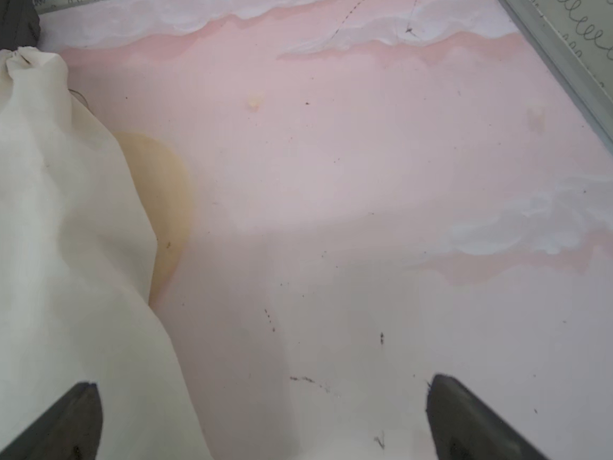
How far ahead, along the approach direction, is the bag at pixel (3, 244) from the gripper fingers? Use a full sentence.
The gripper's remaining advance to be level with the bag at pixel (3, 244) is 4.5 cm.
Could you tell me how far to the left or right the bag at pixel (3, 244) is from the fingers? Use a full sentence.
In the left-right direction, the bag at pixel (3, 244) is displaced from the claw by 9.4 cm left.
